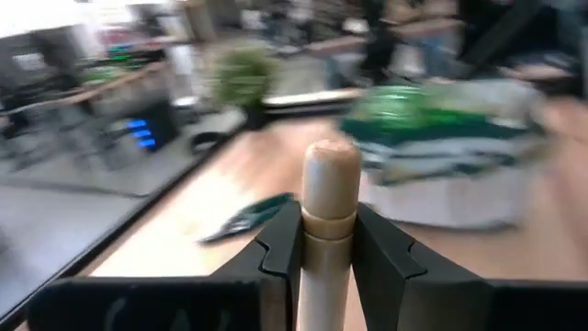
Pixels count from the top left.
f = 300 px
Does the gap between the lens and the wooden-handled metal trowel at pixel (328, 216) exceed 15 centimetres?
Options: No | Yes
=> No
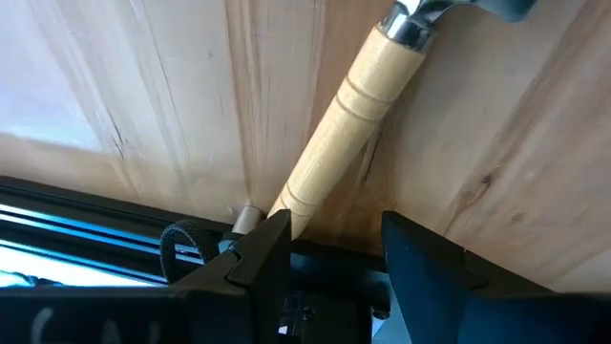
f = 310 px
Does the gap between the lens and the wooden-handled trowel at pixel (354, 123) exceed 6 centimetres?
Options: No | Yes
=> Yes
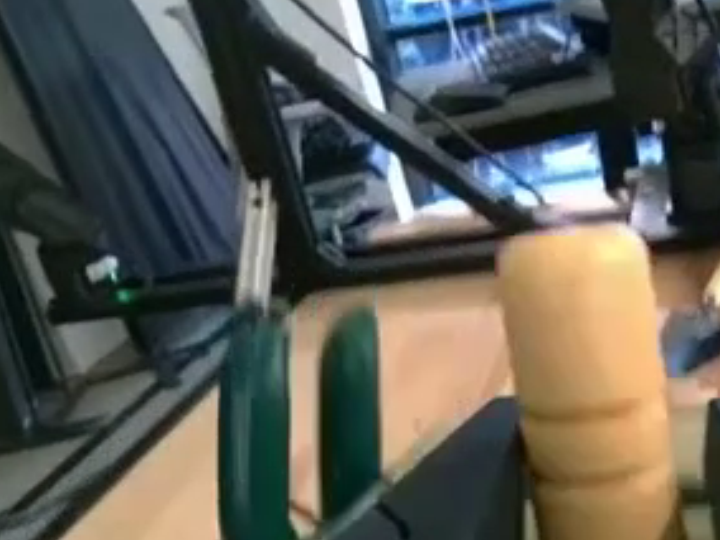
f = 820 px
Does the gap between the lens and the surface at (181, 396) exceed 30 centimetres?
Options: Yes | No
=> Yes
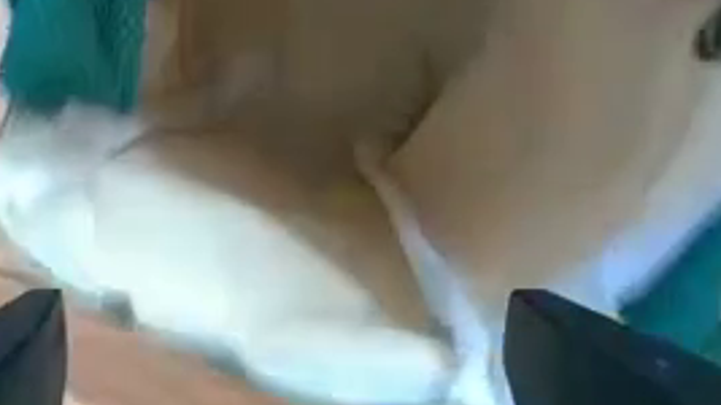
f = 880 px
Does the gap between the lens and the surface at (576, 382) exceed 5 centimetres?
Options: Yes | No
=> Yes
